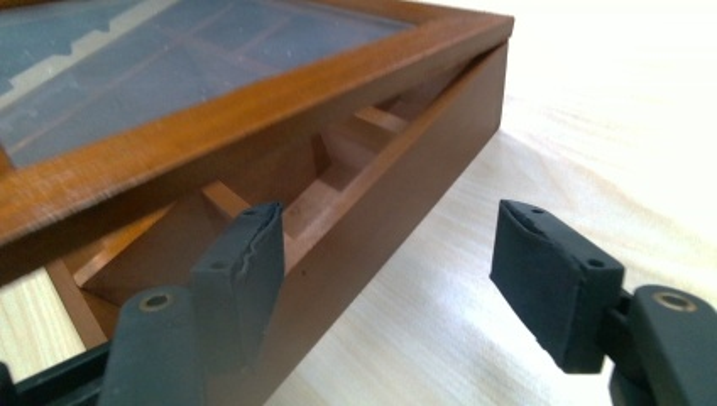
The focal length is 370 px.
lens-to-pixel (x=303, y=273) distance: 12.3 centimetres
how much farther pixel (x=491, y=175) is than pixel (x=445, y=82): 2.9 centimetres
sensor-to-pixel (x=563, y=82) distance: 21.0 centimetres
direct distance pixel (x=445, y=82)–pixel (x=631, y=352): 12.1 centimetres
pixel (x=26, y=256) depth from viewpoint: 7.6 centimetres
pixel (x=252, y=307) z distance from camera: 7.3 centimetres
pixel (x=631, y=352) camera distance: 6.1 centimetres
